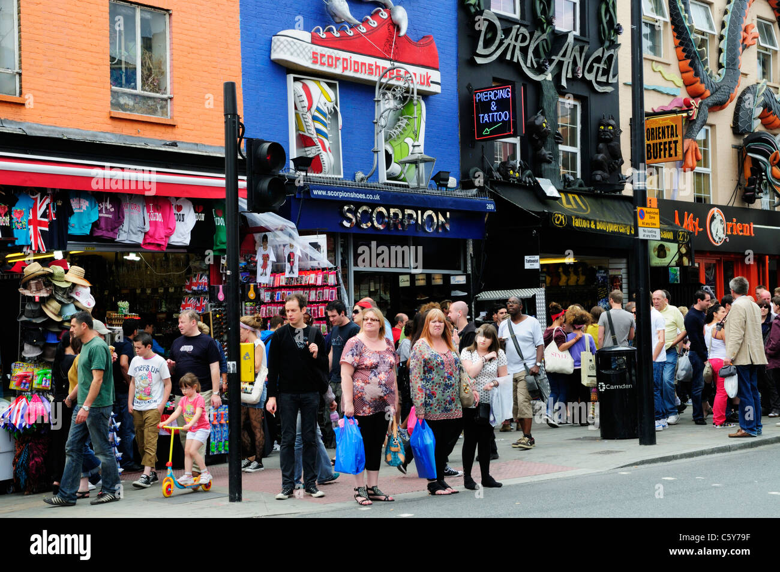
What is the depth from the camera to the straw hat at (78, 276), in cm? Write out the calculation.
Edges: (64, 277), (91, 284)
Physical size across the line of sight ≈ 34.3 cm
Size in the image = √((91 - 64)² + (284 - 277)²) = 28 px
Focal length ≈ 940 px
Distance = focal length × physical size / size in the image = 940 × 34.3 / 28 = 1151.5 cm
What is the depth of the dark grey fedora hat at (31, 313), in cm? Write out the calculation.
Edges: (18, 318), (48, 317)
Physical size across the line of sight ≈ 35.3 cm
Size in the image = √((48 - 18)² + (318 - 317)²) = 30 px
Distance = focal length × physical size / size in the image = 940 × 35.3 / 30 = 1106.1 cm
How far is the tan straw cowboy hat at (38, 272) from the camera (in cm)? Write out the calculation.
Edges: (21, 282), (53, 271)
Physical size across the line of sight ≈ 39.7 cm
Size in the image = √((53 - 21)² + (282 - 271)²) = 34 px
Distance = focal length × physical size / size in the image = 940 × 39.7 / 34 = 1097.6 cm
